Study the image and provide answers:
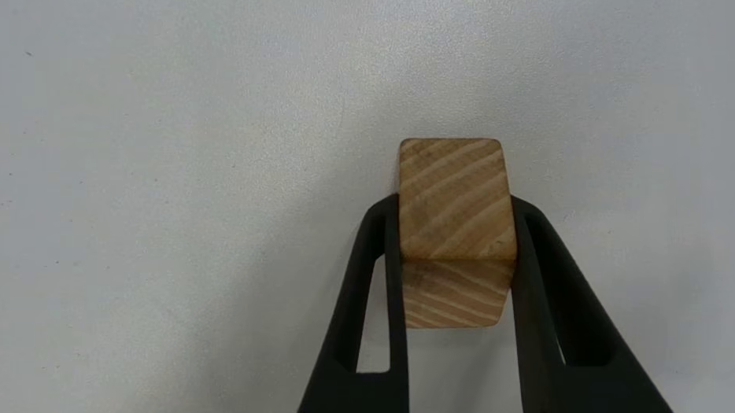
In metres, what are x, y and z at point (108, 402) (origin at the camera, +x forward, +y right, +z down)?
(0.140, -0.069, 0.053)

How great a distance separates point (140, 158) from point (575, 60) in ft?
0.357

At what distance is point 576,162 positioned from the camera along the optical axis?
123 millimetres

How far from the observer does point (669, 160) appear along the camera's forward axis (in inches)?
4.78

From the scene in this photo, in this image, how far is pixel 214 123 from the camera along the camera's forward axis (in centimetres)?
12.9

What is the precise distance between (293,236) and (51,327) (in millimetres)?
68

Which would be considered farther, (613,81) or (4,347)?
(4,347)

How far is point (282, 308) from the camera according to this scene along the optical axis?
13.4 cm

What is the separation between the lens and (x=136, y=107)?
12.9 cm

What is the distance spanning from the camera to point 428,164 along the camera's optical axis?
0.366 ft

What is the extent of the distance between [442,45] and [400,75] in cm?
1.2

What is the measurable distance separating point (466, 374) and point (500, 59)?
0.267 ft

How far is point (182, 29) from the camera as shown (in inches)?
4.97

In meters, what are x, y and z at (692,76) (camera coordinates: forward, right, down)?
(0.119, 0.080, -0.032)

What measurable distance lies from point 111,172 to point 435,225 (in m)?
0.083

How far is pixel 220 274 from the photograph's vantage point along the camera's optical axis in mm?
134

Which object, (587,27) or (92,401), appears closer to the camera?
(587,27)

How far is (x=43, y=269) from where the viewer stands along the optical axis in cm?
13.7

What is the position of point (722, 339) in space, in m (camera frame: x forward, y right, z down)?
(0.126, 0.096, 0.036)

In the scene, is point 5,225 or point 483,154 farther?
point 5,225
